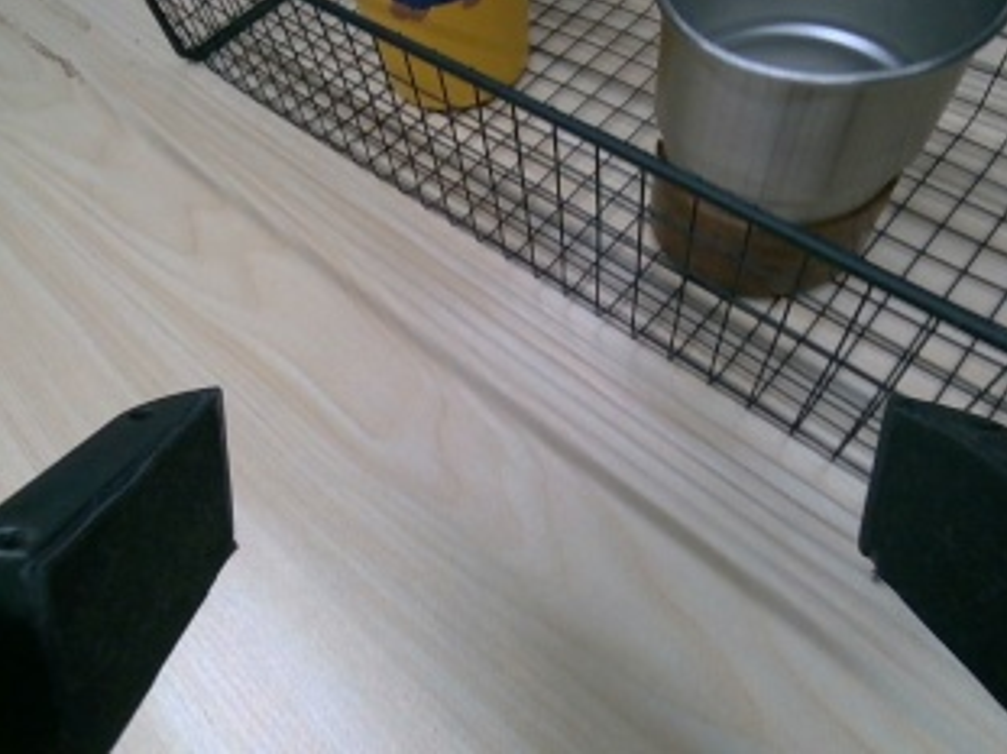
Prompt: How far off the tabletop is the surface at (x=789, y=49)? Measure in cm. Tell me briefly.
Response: The surface at (x=789, y=49) is 4 cm above the tabletop.

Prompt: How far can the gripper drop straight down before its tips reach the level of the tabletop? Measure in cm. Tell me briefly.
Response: To bring its tips level with the tabletop, the hand must descend 9 cm.

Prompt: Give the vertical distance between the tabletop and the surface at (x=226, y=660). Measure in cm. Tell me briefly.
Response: The surface at (x=226, y=660) is 0 cm above the tabletop.

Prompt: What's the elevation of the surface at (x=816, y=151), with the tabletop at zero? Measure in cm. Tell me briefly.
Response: Measured up from the tabletop, the surface at (x=816, y=151) is at 7 cm.

